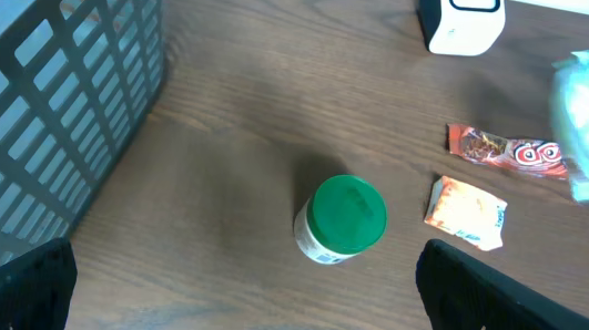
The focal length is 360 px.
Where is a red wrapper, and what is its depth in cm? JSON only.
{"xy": [507, 152], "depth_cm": 42.2}
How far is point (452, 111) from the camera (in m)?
0.470
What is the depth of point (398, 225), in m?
0.394
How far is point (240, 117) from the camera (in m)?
0.443
